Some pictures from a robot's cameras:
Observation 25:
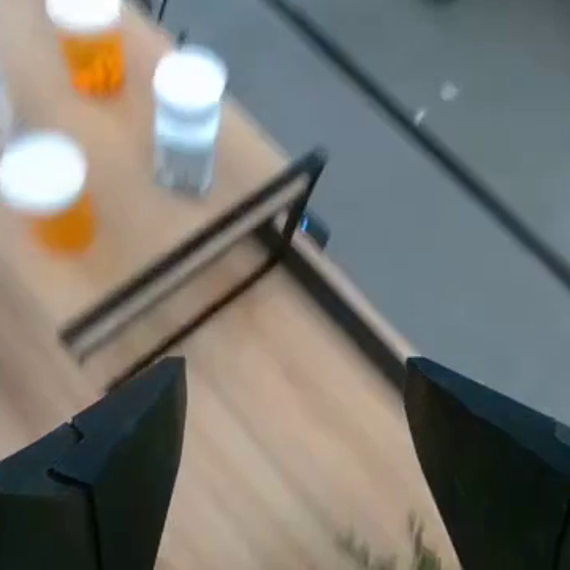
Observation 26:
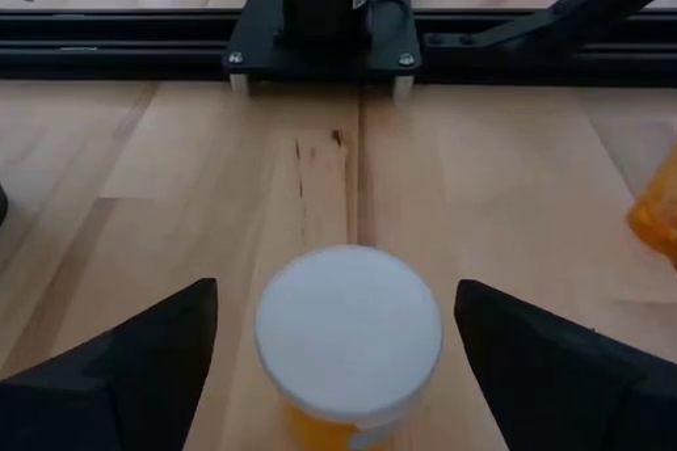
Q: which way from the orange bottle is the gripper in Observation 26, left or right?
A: Left.
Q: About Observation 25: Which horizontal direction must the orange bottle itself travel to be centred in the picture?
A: Right.
